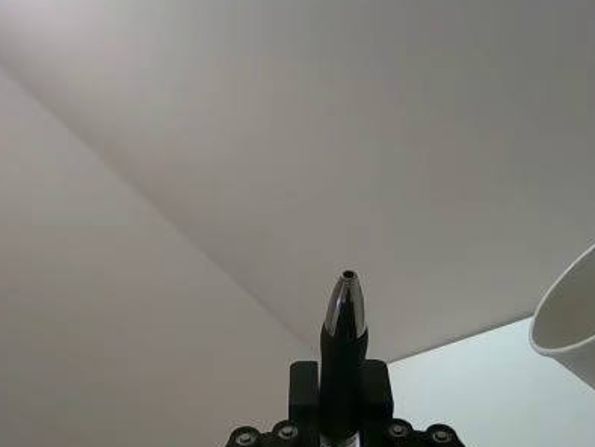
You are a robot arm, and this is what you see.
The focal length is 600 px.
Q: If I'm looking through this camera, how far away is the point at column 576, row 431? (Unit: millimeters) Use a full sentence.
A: The point at column 576, row 431 has a depth from the camera of 397 mm.
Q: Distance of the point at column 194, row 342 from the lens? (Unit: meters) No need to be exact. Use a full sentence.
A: The distance from the camera to the point at column 194, row 342 is 0.96 m.
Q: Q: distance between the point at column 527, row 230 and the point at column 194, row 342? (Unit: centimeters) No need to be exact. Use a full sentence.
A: The estimated distance from the point at column 194, row 342 to the point at column 527, row 230 is 60 cm.
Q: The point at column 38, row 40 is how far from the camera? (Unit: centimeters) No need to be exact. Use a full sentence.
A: The estimated depth of the point at column 38, row 40 from the camera is 86 cm.
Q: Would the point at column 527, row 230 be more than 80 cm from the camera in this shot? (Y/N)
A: N
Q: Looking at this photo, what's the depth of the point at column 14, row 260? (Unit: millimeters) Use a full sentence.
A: The point at column 14, row 260 appears at a camera distance of 882 mm.
